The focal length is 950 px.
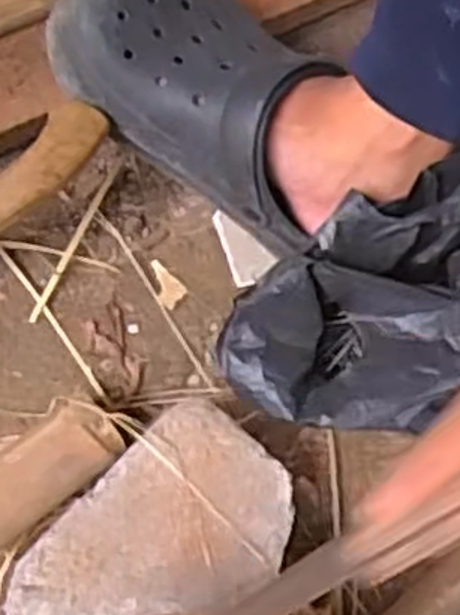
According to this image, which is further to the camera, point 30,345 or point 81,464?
point 30,345

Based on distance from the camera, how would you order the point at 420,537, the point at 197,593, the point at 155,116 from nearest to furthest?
the point at 420,537 < the point at 197,593 < the point at 155,116

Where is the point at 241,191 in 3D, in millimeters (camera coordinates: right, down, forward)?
(6, -71, 594)

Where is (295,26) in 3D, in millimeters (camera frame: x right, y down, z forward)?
(46, -204, 715)

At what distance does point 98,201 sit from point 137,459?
20.6cm

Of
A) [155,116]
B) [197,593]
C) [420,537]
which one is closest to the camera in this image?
[420,537]

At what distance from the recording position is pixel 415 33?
0.538 m

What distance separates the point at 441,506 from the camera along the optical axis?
322 mm

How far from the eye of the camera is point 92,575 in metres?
0.525

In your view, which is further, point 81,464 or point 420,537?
point 81,464

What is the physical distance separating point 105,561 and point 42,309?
0.185m

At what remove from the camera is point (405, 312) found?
23.45 inches

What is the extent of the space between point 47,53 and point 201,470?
0.929ft

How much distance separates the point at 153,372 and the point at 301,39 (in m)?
0.285

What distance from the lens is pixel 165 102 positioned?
1.924 feet

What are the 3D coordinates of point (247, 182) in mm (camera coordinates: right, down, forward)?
(10, -74, 580)

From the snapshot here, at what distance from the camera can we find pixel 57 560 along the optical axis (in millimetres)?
524

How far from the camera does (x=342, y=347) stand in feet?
2.149

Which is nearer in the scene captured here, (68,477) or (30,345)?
(68,477)

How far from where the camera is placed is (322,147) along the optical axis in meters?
0.571

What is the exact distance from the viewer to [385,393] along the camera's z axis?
23.00 inches

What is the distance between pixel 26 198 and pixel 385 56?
0.734 ft

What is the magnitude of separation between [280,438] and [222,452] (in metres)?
0.093
